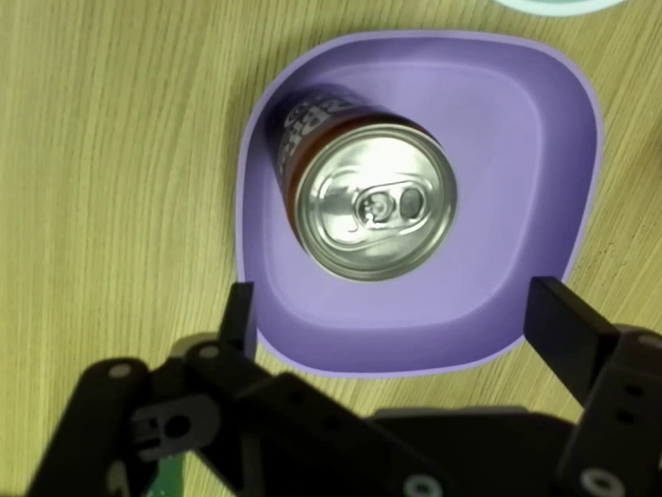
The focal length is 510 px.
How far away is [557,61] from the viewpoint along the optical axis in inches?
9.68

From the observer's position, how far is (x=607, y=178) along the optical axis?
1.005 feet

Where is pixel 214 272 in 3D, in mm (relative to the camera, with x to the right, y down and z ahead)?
(-66, 13, 281)

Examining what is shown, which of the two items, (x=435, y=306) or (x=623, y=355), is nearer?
(x=623, y=355)

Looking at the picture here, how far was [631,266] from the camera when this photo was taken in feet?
1.107

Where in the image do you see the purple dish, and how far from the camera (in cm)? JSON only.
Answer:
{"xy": [499, 207], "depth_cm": 29.8}

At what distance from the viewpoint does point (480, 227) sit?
30.2 centimetres

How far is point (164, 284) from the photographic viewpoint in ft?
0.911

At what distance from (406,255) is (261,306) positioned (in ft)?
0.426

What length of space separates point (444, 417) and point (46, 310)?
0.248 meters

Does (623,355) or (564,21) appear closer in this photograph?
(623,355)

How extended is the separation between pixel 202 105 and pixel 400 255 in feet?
0.440

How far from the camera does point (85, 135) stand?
239 mm

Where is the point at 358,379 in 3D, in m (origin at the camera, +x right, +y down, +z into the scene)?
(0.017, 0.086, 0.333)

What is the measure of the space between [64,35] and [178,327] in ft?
0.530

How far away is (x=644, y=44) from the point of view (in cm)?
27.7

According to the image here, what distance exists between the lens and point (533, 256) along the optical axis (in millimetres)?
305
